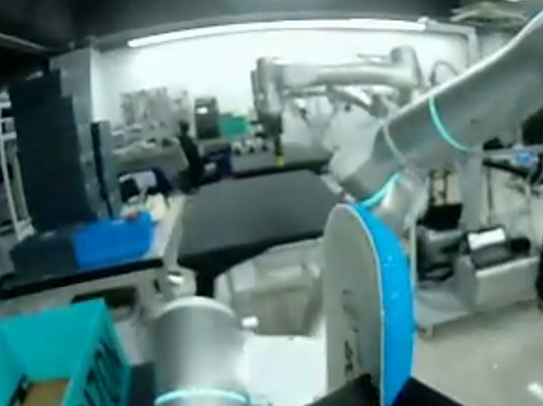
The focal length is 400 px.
Going by depth from the camera, is point (489, 326) the nearer one relative to point (359, 175)?
No.
Point (469, 338): more than 3 metres from the lens or not?
No.
please estimate depth for point (491, 354)
In m, please.
Approximately 1.52 metres.
Under 3 metres from the camera, point (495, 237)?
Yes.
Distance of point (236, 364) from the lens (m)?
Approximately 0.39 metres.
